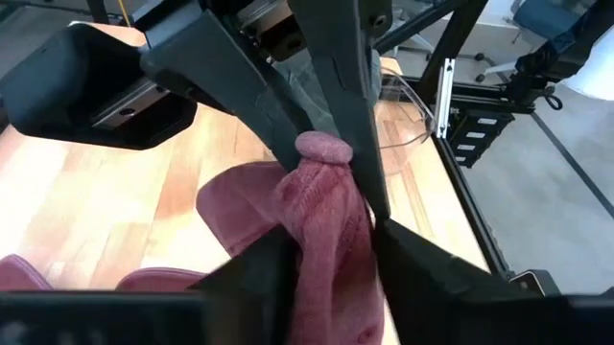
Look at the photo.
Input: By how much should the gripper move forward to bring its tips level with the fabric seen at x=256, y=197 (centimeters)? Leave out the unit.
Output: 0.9
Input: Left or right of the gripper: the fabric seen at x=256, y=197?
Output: left
